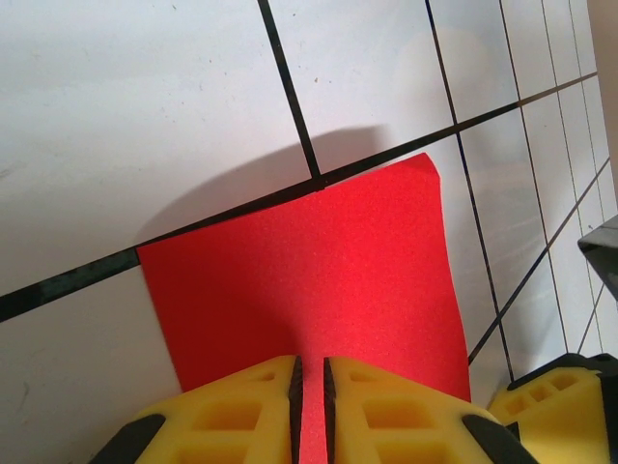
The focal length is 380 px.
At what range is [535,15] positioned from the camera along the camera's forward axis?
11.05 inches

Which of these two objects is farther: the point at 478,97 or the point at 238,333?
the point at 478,97

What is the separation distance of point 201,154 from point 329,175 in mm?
43

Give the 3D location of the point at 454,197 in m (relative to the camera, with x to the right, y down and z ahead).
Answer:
(0.067, -0.017, 0.173)

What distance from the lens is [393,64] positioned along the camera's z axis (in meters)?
0.15

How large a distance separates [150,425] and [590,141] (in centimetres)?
46.8

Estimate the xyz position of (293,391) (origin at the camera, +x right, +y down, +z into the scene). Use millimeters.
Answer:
(-3, 31, 75)

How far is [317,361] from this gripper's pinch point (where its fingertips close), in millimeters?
13

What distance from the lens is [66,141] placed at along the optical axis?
2.76 inches

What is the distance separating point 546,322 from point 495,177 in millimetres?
113

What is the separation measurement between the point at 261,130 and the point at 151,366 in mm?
62

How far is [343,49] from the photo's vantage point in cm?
12.6

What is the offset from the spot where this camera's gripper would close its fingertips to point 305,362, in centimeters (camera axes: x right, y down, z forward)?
(-0.2, 0.1, 1.1)

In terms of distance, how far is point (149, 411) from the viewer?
6.6cm

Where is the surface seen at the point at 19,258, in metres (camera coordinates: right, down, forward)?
(-0.049, 0.004, 0.064)

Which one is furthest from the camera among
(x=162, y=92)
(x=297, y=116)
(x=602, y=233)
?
(x=602, y=233)

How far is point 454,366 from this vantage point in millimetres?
157

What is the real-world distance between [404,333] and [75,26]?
4.91 inches

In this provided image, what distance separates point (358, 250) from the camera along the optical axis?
12.0 cm

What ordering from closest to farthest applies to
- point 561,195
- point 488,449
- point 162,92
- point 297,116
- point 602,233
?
point 488,449, point 162,92, point 297,116, point 602,233, point 561,195

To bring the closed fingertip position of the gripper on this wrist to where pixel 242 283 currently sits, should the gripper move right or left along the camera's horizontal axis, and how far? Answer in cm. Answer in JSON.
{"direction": "left", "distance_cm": 1.7}

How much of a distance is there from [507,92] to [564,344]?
0.18 meters

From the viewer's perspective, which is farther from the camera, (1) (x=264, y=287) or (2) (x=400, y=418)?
(1) (x=264, y=287)

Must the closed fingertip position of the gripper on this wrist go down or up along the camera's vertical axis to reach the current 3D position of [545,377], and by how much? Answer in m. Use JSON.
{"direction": "down", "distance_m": 0.034}

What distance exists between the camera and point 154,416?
0.06m

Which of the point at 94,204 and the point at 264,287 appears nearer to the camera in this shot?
the point at 94,204

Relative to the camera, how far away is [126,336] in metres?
0.07
